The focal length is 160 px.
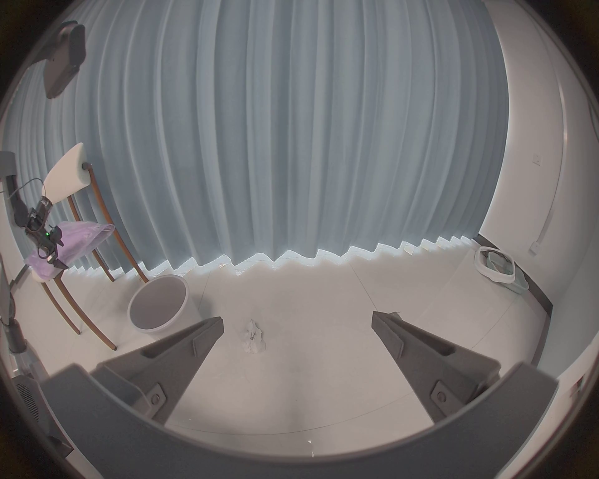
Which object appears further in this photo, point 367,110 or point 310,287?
point 310,287

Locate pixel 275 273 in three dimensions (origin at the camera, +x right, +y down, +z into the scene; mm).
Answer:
(-125, 167, 837)

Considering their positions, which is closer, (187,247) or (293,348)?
(293,348)

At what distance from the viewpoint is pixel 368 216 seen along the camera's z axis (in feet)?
2.641

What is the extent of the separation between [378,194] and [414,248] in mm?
556

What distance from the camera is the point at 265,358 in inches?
18.87

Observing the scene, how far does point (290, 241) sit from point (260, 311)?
39.5 cm

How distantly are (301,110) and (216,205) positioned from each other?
52.3cm

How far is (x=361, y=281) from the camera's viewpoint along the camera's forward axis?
778mm

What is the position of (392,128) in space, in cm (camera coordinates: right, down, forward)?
(39.6, -47.6, 54.4)

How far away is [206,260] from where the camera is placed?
2.698ft

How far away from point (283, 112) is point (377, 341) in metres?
0.912

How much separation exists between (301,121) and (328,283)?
0.718m

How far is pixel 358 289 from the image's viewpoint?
28.90 inches

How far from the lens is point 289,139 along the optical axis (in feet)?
1.860

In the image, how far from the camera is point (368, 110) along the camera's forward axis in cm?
50.1

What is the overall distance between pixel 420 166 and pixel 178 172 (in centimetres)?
109.8

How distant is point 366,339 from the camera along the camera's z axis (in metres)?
0.526

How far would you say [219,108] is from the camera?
44.4 centimetres

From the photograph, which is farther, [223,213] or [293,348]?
[223,213]

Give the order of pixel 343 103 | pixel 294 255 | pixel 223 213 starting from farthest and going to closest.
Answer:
pixel 294 255 → pixel 223 213 → pixel 343 103

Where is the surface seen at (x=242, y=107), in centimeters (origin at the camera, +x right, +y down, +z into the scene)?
(-21.7, -51.1, 48.9)

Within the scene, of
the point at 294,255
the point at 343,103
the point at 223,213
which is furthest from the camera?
the point at 294,255
